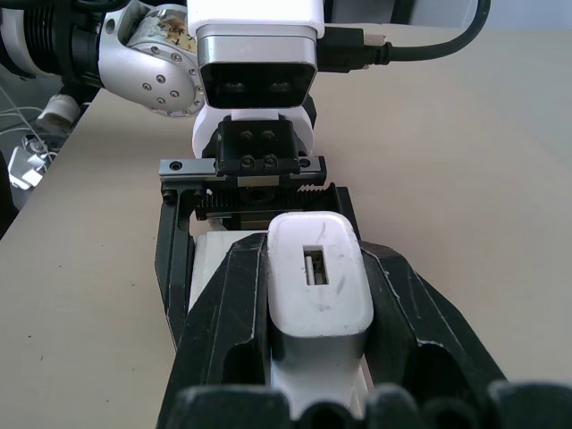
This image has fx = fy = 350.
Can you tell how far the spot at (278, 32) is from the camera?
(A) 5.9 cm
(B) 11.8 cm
B
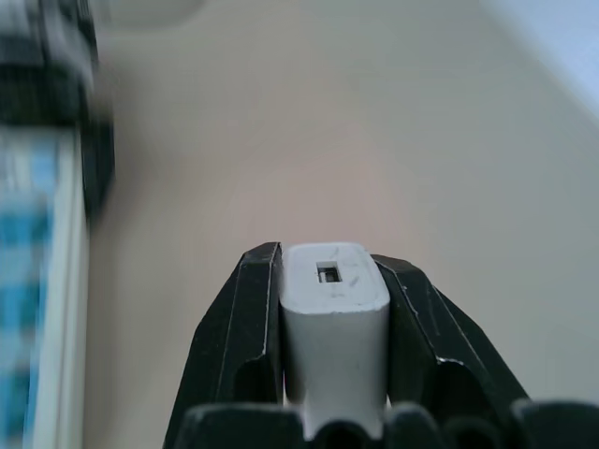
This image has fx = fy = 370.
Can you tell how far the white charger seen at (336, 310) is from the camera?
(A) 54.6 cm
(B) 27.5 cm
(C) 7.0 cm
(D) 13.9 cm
C
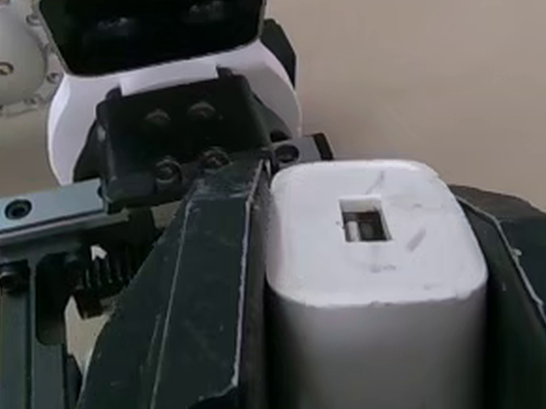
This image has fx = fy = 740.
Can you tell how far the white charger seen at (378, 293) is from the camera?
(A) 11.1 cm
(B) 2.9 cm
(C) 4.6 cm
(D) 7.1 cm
D
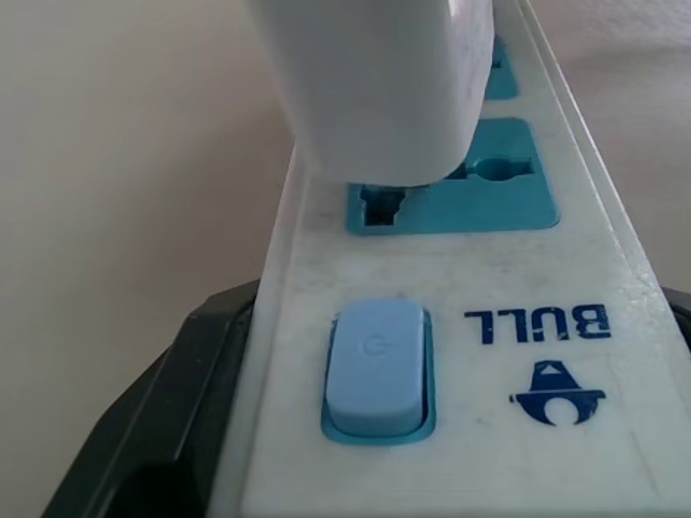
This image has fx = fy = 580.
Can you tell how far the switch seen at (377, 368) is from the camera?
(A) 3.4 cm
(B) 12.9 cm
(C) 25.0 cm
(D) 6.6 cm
D
